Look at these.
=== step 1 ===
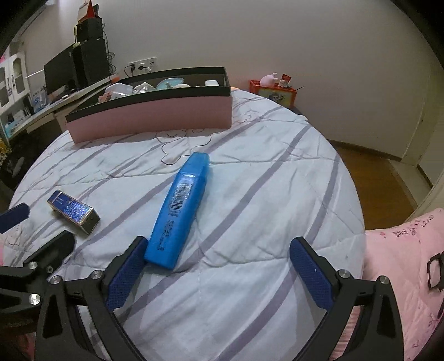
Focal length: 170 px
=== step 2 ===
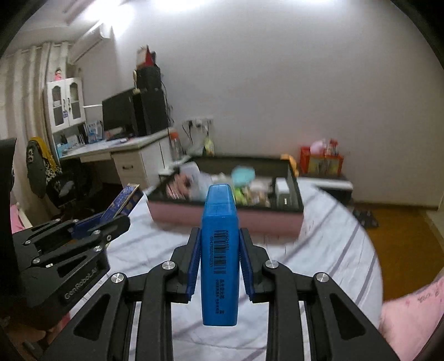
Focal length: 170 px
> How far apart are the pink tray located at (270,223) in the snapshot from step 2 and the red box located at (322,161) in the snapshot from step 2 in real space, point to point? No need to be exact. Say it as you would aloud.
One hundred seven centimetres
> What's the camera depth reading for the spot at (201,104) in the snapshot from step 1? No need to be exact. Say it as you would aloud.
Nineteen centimetres
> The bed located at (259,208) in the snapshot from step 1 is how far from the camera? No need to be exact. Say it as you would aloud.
Thirteen centimetres
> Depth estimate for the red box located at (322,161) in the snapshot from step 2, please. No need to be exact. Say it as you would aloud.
One hundred six centimetres
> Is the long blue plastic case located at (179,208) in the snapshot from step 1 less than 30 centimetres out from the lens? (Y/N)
Y
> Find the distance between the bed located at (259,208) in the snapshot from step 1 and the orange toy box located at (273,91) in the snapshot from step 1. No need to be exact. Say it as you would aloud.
One hundred seventeen centimetres
